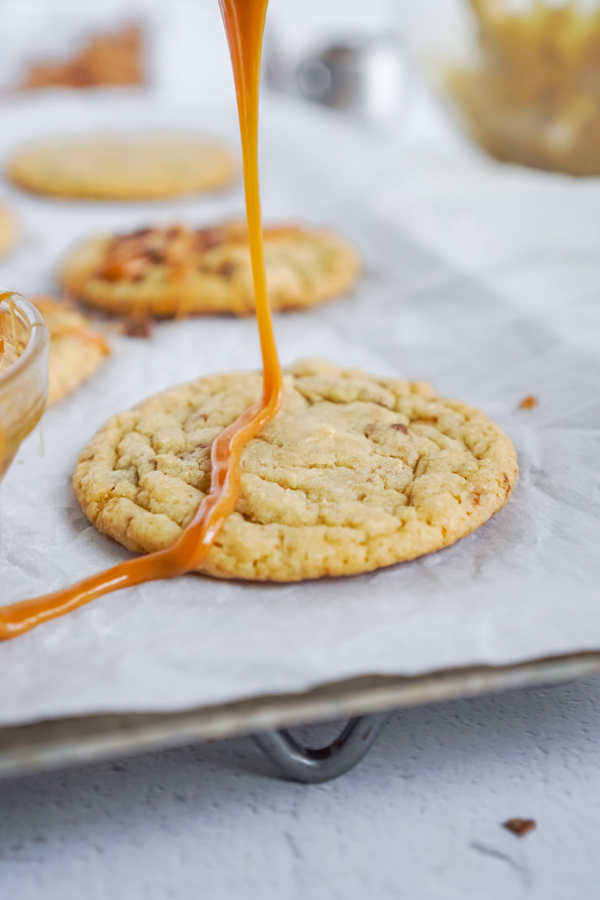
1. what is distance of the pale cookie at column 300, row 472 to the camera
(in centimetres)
28 centimetres.
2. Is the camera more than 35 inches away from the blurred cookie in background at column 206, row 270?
No.
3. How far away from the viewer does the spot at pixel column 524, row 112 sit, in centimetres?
50 centimetres.
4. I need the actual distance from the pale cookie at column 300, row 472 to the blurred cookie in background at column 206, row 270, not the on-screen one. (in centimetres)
12 centimetres.
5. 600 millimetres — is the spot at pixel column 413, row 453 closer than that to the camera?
Yes.
